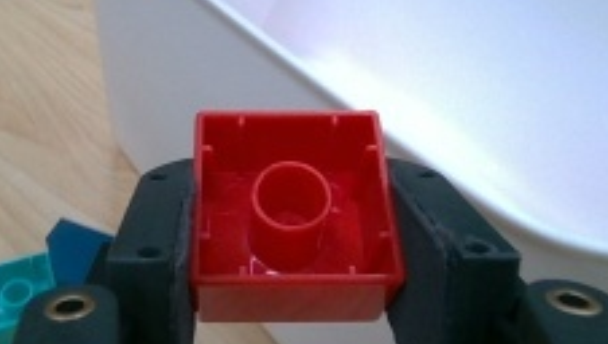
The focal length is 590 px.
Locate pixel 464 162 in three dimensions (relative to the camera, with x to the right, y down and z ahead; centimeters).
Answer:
(8.9, -0.5, 34.2)

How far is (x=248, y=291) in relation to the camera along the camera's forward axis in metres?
0.087

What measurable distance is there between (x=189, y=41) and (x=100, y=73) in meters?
0.206

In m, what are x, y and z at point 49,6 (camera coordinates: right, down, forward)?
(-0.190, -0.124, 0.417)

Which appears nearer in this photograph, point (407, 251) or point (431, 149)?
point (407, 251)

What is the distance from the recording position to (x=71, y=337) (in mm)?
60

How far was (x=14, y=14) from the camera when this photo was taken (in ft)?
1.329

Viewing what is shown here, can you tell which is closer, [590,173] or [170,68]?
[170,68]

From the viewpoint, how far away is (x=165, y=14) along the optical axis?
0.196 m

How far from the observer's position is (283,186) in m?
0.099

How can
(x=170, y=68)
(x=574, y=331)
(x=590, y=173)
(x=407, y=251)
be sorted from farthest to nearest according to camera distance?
(x=590, y=173)
(x=170, y=68)
(x=407, y=251)
(x=574, y=331)

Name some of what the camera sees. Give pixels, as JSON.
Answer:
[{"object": "red brick", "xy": [289, 219]}]

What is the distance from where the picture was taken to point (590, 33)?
0.897 ft

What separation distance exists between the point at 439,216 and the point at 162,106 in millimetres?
171

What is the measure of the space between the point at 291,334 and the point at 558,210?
0.168m

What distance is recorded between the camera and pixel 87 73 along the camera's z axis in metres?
0.369

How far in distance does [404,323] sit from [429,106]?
0.278 metres

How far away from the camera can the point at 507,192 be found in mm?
332
